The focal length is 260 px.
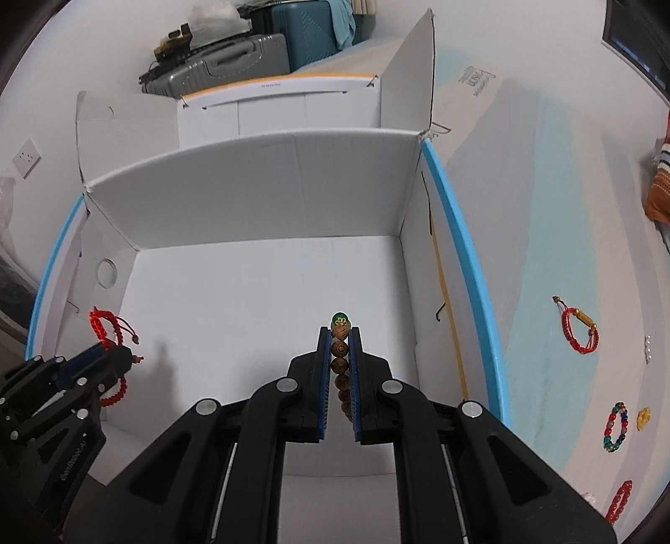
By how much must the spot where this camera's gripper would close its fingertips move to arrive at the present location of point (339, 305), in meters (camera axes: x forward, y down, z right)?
(0.095, -0.008, -0.003)

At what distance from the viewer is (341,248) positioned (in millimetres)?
253

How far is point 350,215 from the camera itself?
0.232 meters

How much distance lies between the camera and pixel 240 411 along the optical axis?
0.070m

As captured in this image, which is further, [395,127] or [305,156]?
[395,127]

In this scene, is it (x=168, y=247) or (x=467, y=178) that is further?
(x=467, y=178)

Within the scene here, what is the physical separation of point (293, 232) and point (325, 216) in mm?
39

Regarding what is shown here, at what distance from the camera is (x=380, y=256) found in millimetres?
247

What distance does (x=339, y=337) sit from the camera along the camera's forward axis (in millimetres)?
122

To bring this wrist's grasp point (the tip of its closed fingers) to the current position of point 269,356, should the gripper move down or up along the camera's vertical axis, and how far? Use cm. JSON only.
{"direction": "down", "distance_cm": 3.4}

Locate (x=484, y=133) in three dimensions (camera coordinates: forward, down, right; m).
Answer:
(0.411, -0.283, 0.290)

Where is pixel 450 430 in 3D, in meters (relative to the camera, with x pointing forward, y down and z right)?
(0.061, 0.047, 0.032)

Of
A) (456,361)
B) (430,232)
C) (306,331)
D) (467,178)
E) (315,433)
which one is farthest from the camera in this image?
(467,178)

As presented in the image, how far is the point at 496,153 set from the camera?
14.62 inches

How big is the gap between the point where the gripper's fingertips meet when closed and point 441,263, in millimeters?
72

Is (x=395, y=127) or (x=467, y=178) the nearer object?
(x=395, y=127)

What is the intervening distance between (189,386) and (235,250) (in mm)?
144

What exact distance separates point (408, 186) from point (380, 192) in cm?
2.4

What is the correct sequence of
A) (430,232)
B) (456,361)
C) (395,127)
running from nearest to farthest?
(456,361)
(430,232)
(395,127)

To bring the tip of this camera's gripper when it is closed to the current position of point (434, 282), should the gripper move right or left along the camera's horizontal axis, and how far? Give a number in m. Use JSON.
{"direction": "right", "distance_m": 0.058}

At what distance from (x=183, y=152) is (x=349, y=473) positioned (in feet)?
0.926

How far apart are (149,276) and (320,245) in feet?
0.684

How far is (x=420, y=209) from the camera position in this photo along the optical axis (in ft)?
0.589

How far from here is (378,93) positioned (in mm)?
325

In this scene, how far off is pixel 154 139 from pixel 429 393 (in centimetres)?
46.0

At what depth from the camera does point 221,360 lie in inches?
7.84

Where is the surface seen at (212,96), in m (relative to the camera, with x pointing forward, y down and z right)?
(0.308, -0.288, -0.212)
